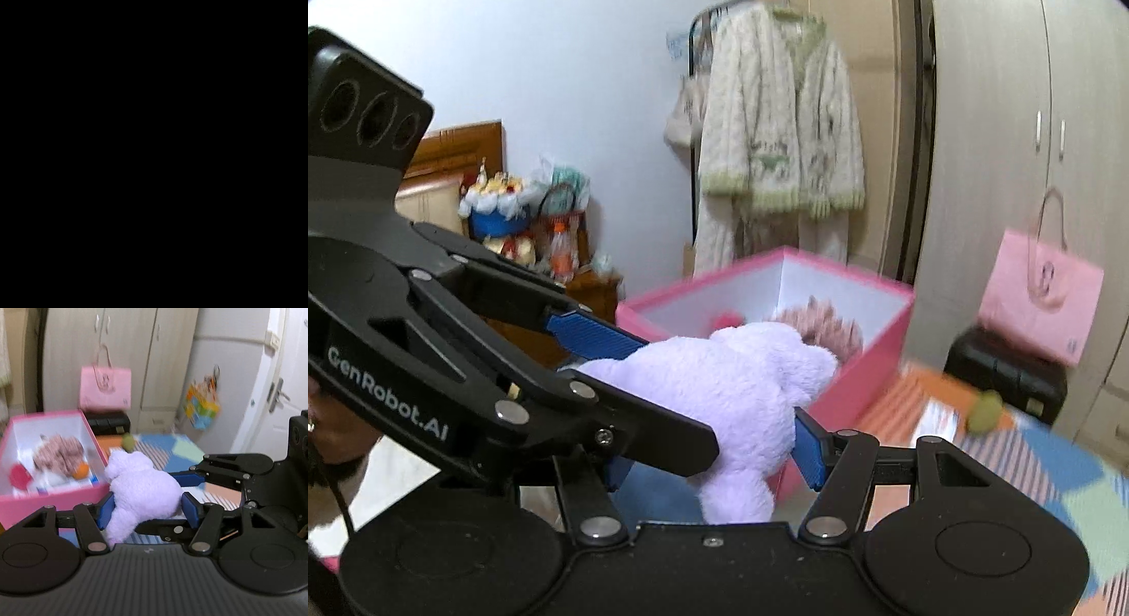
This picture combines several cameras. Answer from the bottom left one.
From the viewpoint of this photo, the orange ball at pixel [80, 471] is 0.365 m away.
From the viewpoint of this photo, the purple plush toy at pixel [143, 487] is 0.150 m away.
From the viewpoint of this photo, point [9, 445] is 0.302 m away.
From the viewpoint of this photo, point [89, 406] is 0.952 m away.
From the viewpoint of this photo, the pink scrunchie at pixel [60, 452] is 0.338 m away.
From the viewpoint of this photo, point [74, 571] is 0.045 m away.
